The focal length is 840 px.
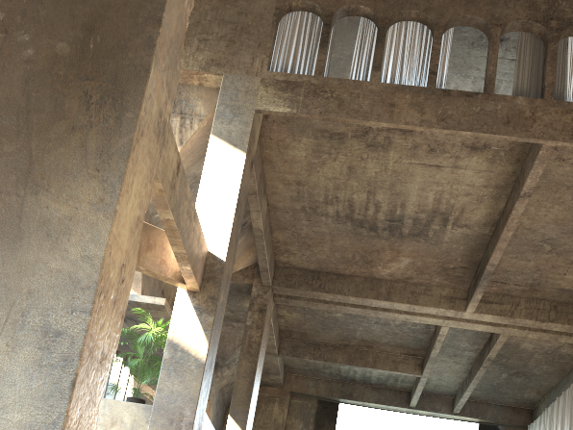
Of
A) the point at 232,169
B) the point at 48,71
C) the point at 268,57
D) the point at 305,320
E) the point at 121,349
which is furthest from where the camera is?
the point at 305,320

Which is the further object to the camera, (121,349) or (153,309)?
(121,349)

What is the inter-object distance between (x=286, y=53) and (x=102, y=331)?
9.97 metres

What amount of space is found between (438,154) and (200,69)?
14.0ft

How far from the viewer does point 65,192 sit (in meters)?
5.00

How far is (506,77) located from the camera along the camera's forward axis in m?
19.7

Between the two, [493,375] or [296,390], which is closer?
[493,375]

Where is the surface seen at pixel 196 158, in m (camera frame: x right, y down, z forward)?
(-1.55, -0.96, 14.86)

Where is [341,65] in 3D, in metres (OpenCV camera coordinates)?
(1.25, -3.35, 20.22)

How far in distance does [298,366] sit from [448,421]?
31.4 m

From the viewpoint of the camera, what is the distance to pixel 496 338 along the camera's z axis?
68.9ft

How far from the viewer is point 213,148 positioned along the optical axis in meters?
13.1

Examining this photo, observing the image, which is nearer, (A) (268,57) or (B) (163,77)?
(B) (163,77)

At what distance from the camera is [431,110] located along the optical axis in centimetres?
1328

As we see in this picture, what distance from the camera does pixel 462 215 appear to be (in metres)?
16.6

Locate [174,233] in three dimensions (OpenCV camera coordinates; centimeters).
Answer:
(-137, 23, 1038)

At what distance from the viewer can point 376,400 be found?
27789mm

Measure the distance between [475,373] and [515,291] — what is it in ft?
16.7

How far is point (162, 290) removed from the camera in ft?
54.0

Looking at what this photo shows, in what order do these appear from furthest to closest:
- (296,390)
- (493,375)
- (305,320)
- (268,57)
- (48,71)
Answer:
1. (296,390)
2. (493,375)
3. (305,320)
4. (268,57)
5. (48,71)

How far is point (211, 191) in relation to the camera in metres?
12.8

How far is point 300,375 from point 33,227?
24056 mm

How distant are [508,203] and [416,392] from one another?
11.8 meters
